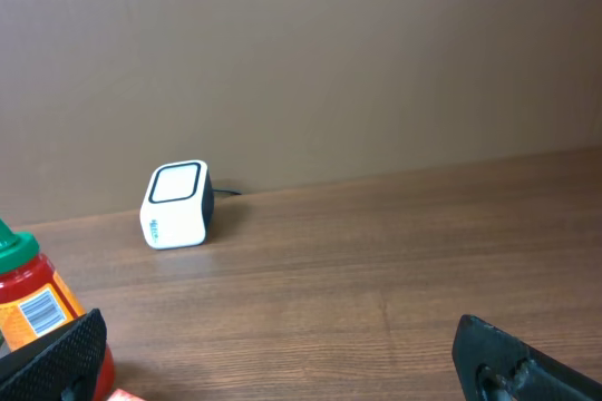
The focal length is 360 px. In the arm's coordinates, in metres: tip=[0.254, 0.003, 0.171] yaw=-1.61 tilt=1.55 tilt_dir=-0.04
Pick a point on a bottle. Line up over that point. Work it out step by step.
Bottle: at (34, 304)
Where the gripper would land: below the picture
Offset right in the picture ≈ -0.189 m
Offset up in the picture ≈ 0.126 m
Picture right, in the arm's axes = (cos(yaw), sin(yaw)) = (cos(-1.61), sin(-1.61)) = (-0.039, -0.999)
Picture up, in the arm's axes = (-sin(yaw), cos(yaw)) = (0.999, -0.039)
Move = offset right · picture right + offset up · picture up = -0.189 · (-0.039, -0.999) + 0.126 · (0.999, -0.039) = (0.133, 0.184) m
New position = tip + move = (0.254, 0.003) + (0.133, 0.184) = (0.387, 0.187) m
Length of the move = √(0.133² + 0.184²) = 0.227 m
Lined up before the move (within 0.02 m)? 0.227 ≥ 0.02, so no
